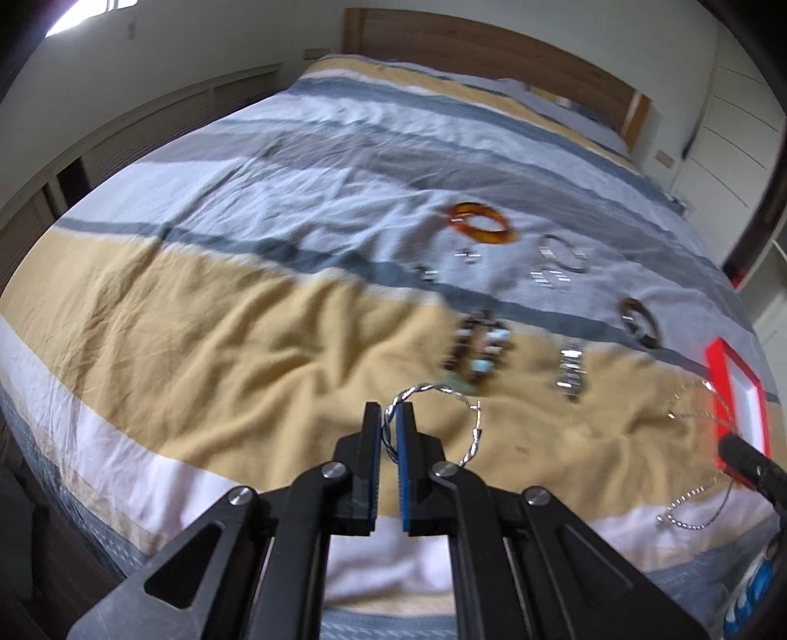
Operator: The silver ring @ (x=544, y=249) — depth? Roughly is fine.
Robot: Approx. 323 mm
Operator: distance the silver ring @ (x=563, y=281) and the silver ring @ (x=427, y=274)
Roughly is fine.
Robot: Approx. 160 mm
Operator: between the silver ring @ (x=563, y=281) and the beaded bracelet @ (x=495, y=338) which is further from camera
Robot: The silver ring
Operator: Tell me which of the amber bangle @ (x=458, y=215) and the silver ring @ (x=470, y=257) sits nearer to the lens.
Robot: The silver ring
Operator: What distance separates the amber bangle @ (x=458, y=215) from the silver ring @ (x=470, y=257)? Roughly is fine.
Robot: Approx. 77 mm
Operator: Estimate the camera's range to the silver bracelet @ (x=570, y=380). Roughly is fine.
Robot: Approx. 217 mm
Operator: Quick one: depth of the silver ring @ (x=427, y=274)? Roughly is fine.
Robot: Approx. 263 mm
